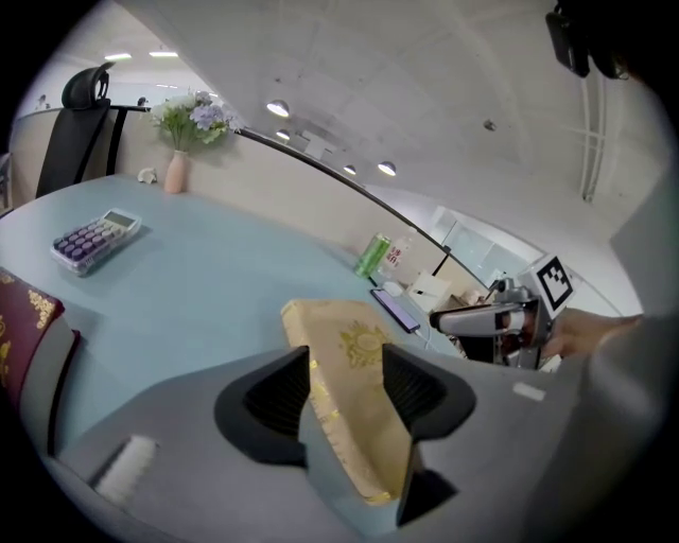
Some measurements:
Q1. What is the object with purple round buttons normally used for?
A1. It is a calculator, used for doing sums.

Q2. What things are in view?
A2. A calculator, a vase of flowers, two books, a green can, a plastic bottle, a phone and a black chair are in view.

Q3. If I'm looking through this camera, how far away is point x=214, y=231? Answer in a sentence.
A3. The range from the camera to point x=214, y=231 is 11.9 inches.

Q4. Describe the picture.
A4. A gripper with black fingers is at a tan book with gold decoration on a pale blue table in an office, with another gripper-like device held by a hand on the right.

Q5. What depth would a depth sensor at the camera report for point x=414, y=275? Answer in a sentence.
A5. Point x=414, y=275 has a depth from the camera of 39.1 inches.

Q6. Which one is more distant from the lens: the tan book at pixel x=355, y=361 or point x=470, y=187? Answer in a sentence.
A6. Given the tan book at pixel x=355, y=361 and point x=470, y=187, the farther one from the lens is point x=470, y=187.

Q7. Say the depth of point x=436, y=264. Answer in a sentence.
A7. The camera is separated from point x=436, y=264 by 40.2 inches.

